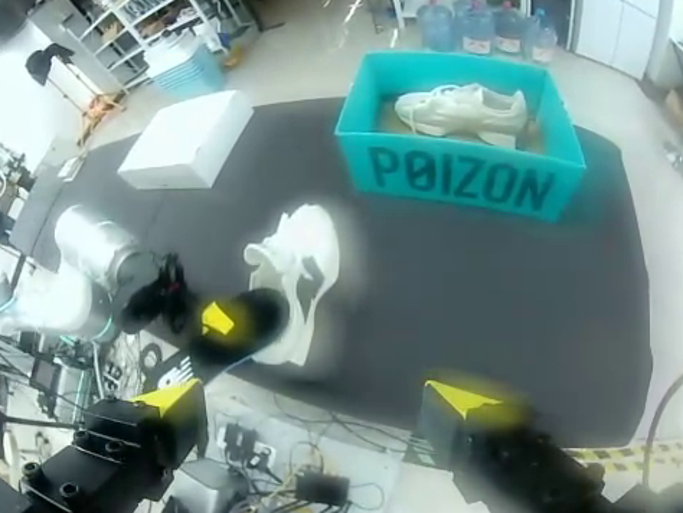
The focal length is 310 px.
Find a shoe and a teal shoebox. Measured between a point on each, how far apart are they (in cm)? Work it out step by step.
Shoe: pixel (296, 261), depth ≈ 46.0 cm
Teal shoebox: pixel (411, 164), depth ≈ 45.5 cm
Difference in the image plane ≈ 24.3 cm
Depth difference = 46.0 − 45.5 = 0.5 cm
Straight-line distance = √(difference in the image plane² + depth difference²) = √(24.3² + 0.5²) = 24.3 cm
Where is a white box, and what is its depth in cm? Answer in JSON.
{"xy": [185, 146], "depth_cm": 67.7}
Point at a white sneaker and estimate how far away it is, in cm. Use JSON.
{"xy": [476, 110], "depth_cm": 45.9}
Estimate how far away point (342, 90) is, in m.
1.893
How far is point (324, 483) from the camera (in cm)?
95.1
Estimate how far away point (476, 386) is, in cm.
39.3
